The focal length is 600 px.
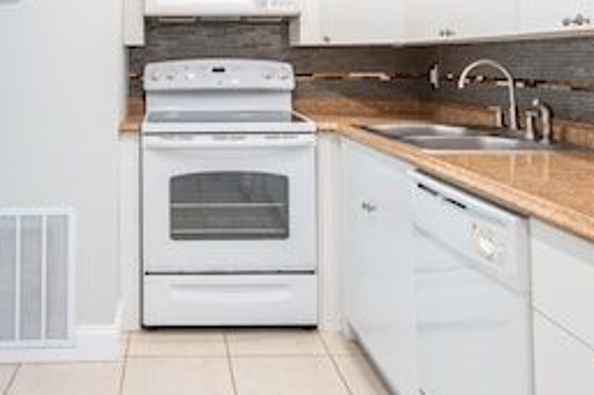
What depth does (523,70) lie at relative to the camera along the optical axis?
2.64m

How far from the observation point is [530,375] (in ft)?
4.59

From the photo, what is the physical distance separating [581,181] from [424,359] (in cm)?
68

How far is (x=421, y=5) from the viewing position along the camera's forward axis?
2742 mm

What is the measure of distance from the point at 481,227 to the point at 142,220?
1509mm

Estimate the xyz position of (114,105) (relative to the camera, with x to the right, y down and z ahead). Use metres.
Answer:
(-0.75, -0.38, 2.34)

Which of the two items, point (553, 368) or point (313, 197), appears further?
point (313, 197)

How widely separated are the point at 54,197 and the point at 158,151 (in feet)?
1.55

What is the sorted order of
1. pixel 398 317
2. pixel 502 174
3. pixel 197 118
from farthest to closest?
pixel 197 118 > pixel 398 317 > pixel 502 174

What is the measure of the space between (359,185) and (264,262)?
0.56 m

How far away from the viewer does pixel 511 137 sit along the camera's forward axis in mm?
2572

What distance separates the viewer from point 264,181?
8.74 ft

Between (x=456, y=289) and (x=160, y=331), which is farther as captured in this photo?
(x=160, y=331)

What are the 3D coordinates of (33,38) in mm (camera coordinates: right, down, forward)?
(-1055, -628, 2181)

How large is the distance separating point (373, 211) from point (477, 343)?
2.60 ft

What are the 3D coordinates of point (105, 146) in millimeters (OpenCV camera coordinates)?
(-789, -205, 2349)

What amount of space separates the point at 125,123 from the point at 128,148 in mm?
164

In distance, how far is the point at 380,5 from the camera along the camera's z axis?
2972 mm

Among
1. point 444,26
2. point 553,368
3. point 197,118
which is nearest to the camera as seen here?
point 553,368

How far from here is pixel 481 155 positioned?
1.97 metres

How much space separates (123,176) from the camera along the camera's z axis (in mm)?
2511

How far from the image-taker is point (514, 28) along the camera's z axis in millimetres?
2028

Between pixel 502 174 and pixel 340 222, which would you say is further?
pixel 340 222
